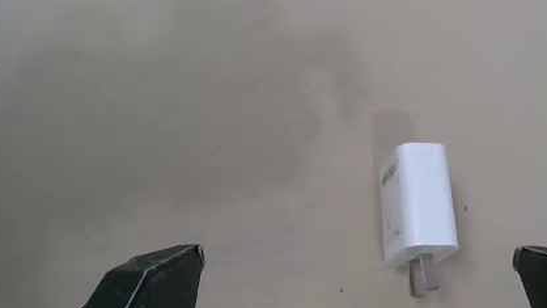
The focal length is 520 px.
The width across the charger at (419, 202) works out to 3.3 centimeters.
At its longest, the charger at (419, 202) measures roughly 6.6 centimeters.
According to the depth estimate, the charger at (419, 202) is 21.6 centimeters from the camera.
